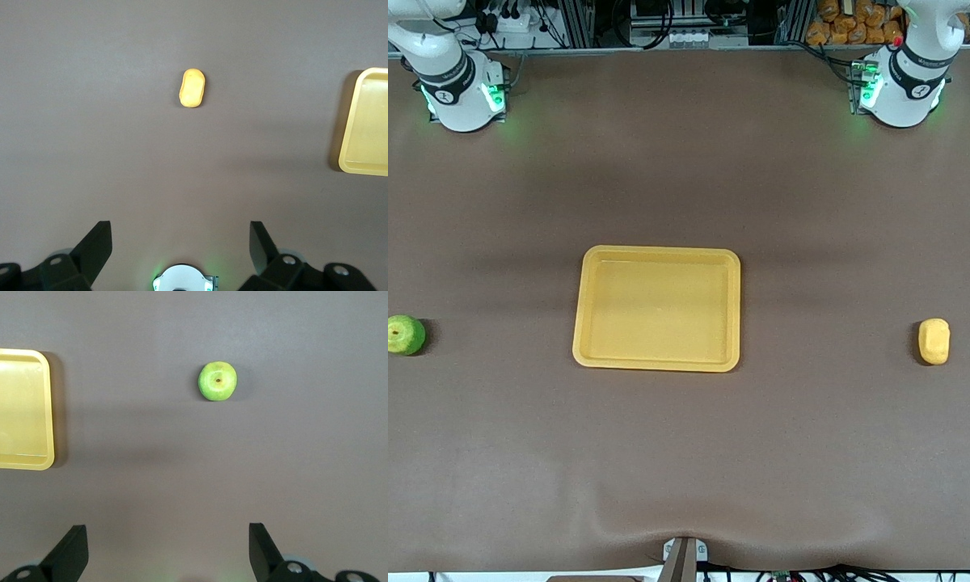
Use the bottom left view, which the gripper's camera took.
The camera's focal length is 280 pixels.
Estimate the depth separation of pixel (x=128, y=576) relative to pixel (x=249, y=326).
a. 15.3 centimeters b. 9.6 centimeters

a.

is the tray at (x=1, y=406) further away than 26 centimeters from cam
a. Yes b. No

a.

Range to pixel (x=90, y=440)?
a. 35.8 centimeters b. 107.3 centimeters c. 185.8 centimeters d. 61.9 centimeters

d.

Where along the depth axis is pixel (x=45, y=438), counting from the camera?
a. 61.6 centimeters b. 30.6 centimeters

a.

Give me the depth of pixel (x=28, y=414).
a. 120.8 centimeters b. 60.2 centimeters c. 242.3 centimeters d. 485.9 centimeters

b.

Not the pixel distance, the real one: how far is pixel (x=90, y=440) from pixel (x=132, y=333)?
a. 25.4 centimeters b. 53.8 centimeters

a.

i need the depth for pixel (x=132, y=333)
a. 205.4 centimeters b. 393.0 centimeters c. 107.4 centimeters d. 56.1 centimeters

d.

